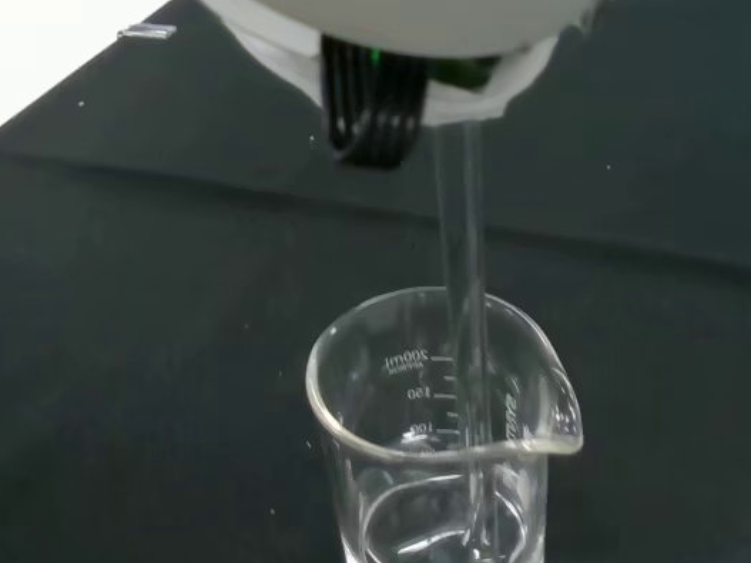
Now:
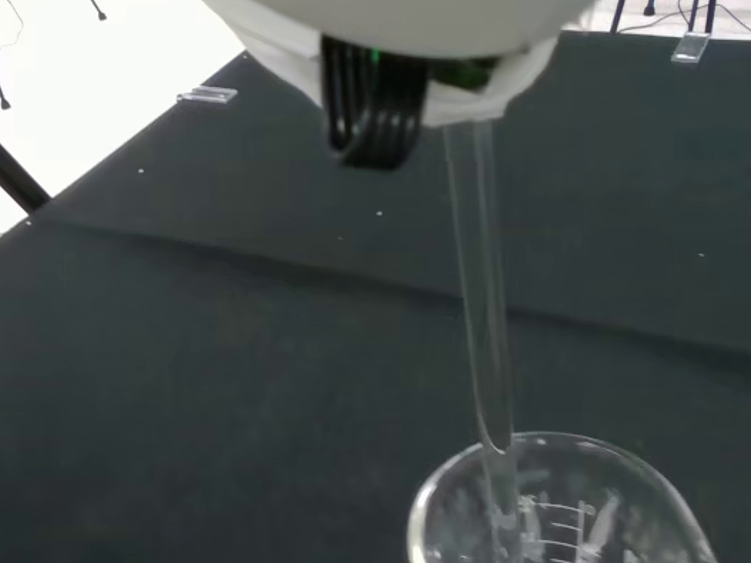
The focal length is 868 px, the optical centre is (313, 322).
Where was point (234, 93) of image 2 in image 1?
[174, 29]
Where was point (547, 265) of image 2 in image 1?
[468, 181]
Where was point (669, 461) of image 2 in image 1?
[567, 344]
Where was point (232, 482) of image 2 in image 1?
[167, 378]
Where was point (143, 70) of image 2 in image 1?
[96, 30]
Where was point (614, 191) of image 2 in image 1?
[534, 113]
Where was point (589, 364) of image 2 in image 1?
[501, 265]
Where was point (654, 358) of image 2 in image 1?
[561, 258]
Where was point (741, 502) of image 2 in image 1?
[630, 376]
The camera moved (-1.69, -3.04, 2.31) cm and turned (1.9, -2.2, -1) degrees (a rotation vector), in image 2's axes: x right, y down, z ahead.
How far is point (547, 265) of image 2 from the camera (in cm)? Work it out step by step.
In image 1: (468, 181)
Lens distortion: small
Corrected for the turn = (468, 181) rotated by (-1.9, 2.2, 1) degrees = (504, 212)
Parallax in y = 212 - 265 = -53 px
Pixels from centre = 212 - 322 = -110 px
Depth = (focal length * move down - pixels from centre * move ahead) / parallax = (868 * (-3.04) - (-110) * 2.31) / (-53) = (-2638.72 - (-254.1)) / (-53) = -2384.62 / (-53) = 45.0 cm
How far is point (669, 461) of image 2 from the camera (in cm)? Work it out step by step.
In image 1: (567, 344)
Lens distortion: small
Corrected for the turn = (567, 344) rotated by (-1.9, 2.2, 1) degrees = (603, 378)
Parallax in y = 378 - 461 = -83 px
Pixels from centre = 378 - 322 = 56 px
Depth = (focal length * move down - pixels from centre * move ahead) / parallax = (868 * (-3.04) - 56 * 2.31) / (-83) = (-2638.72 - 129.36) / (-83) = -2768.08 / (-83) = 33.4 cm
